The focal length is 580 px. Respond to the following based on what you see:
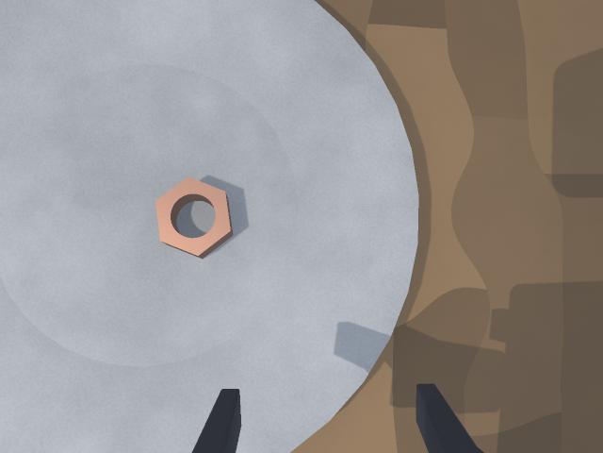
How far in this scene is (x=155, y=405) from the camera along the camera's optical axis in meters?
0.210

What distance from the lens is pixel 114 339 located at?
8.59 inches

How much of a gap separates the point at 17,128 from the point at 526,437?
23.1 centimetres

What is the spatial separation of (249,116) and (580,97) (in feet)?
0.458

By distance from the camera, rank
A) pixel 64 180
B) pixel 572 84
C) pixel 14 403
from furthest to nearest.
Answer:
pixel 572 84, pixel 64 180, pixel 14 403

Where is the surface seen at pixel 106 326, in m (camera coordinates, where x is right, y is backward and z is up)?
(-0.073, -0.219, -0.037)

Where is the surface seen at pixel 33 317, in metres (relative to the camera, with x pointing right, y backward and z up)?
(-0.100, -0.218, -0.034)

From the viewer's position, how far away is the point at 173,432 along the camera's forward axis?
0.207 m

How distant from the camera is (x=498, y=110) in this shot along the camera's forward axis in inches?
9.55

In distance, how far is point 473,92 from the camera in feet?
0.798

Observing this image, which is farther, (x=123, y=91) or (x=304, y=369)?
(x=123, y=91)

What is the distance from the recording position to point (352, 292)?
0.709 ft

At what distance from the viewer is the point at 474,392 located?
0.226 meters

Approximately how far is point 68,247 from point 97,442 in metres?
0.072

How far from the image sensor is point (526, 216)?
0.237 meters

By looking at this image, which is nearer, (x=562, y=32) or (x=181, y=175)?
(x=181, y=175)

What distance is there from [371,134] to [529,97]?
7.4 cm
